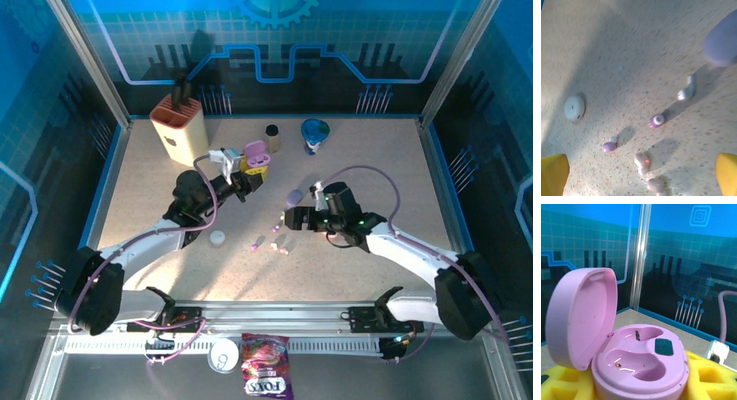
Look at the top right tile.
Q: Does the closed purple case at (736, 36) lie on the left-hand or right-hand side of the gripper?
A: right
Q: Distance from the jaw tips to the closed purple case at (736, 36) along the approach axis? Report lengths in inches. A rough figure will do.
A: 4
